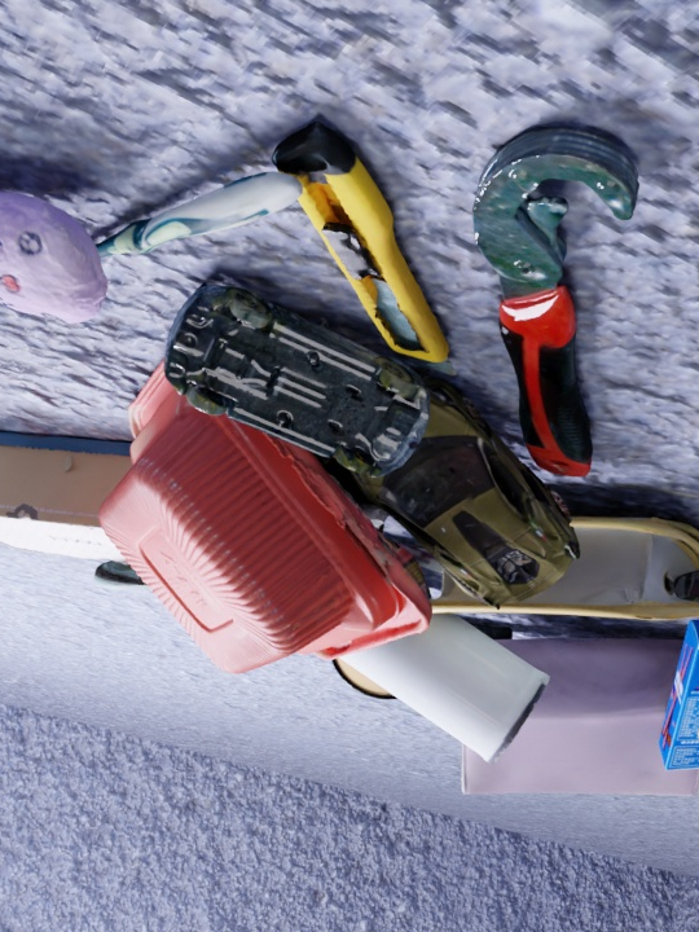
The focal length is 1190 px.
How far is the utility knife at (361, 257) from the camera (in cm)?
46.7
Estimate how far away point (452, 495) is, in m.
0.57
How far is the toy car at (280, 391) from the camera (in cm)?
52.9
